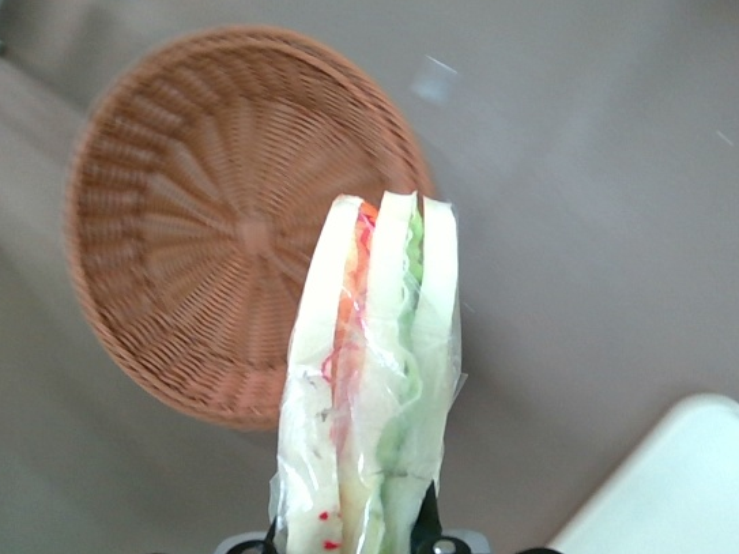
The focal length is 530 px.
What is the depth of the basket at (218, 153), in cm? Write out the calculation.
Real size ≈ 28.8 cm
Edge pixels: (119, 365), (332, 50)
Apparent size = √((332 - 119)² + (365 - 50)²) = 380 px
Depth = focal length × real size / apparent size = 530 × 28.8 / 380 = 40.2 cm
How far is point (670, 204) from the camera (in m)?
0.389
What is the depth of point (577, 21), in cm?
38.4
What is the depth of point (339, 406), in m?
0.128
